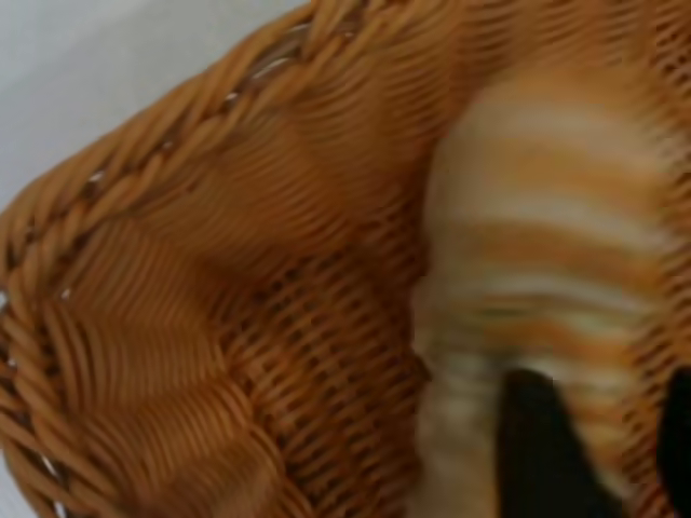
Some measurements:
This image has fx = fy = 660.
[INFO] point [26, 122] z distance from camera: 20.4 centimetres
